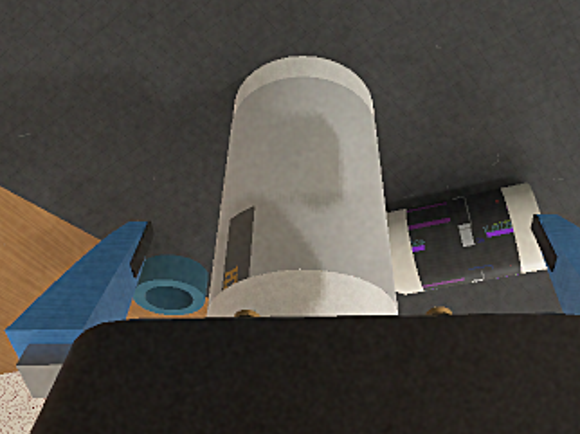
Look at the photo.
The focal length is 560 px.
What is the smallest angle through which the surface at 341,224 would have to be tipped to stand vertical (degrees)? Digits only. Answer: 0
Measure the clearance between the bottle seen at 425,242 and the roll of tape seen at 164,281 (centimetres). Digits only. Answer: 10
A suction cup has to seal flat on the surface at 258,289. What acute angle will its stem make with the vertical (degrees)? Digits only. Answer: 90
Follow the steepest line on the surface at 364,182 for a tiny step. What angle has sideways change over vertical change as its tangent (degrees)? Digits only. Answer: 0
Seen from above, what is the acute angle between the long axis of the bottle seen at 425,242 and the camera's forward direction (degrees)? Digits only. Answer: 68
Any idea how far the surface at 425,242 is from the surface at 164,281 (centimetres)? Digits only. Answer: 17
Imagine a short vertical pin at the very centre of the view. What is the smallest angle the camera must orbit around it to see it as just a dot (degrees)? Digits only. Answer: 52
